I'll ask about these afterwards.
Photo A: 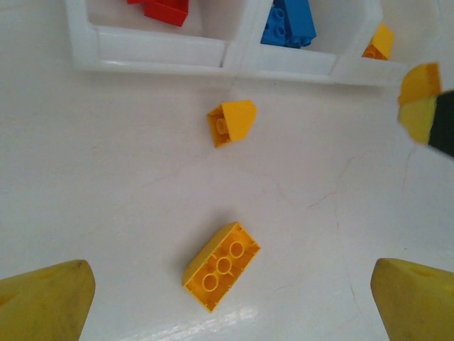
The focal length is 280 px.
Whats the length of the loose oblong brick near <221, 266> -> At full length, the loose oblong brick near <221, 266> measures close to 6.2 centimeters.
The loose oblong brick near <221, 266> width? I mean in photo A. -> A gripper closing on the loose oblong brick near <221, 266> needs an opening of about 3.6 centimeters.
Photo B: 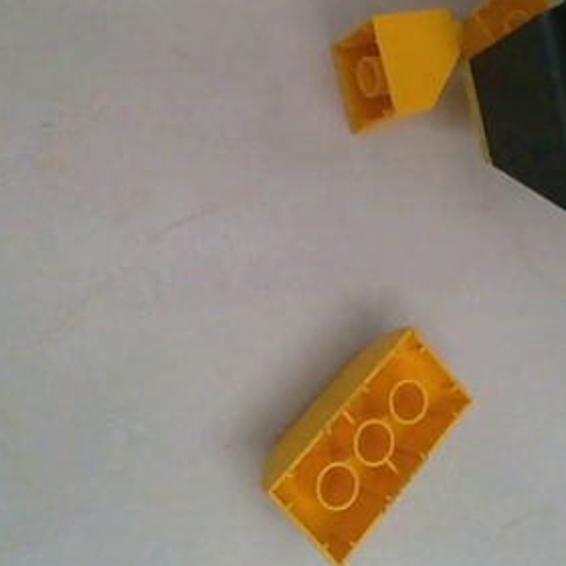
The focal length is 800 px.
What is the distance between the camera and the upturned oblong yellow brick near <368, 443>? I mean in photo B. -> Looking through the camera, the upturned oblong yellow brick near <368, 443> is about 23.3 centimeters away.
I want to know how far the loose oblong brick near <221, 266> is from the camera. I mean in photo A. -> The camera is separated from the loose oblong brick near <221, 266> by 21.8 centimeters.
